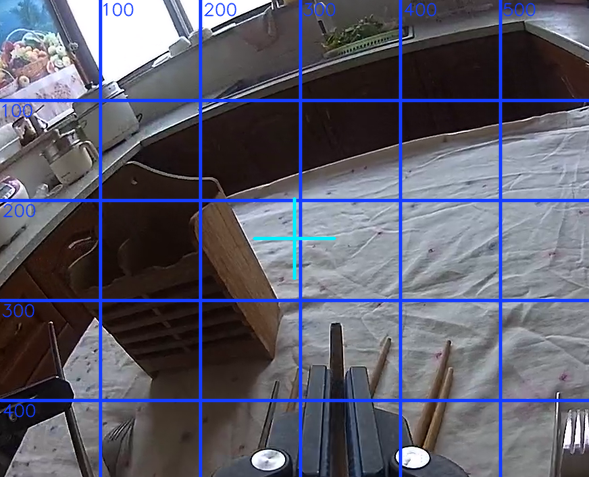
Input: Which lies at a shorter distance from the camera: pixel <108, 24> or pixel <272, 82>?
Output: pixel <272, 82>
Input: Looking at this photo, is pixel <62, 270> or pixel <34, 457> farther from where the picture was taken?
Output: pixel <62, 270>
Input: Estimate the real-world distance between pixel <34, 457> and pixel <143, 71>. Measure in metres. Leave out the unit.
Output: 2.20
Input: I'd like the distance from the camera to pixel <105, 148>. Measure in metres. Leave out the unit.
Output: 1.77
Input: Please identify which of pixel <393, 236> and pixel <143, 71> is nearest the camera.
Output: pixel <393, 236>
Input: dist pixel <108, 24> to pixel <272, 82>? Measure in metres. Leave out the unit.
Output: 1.43
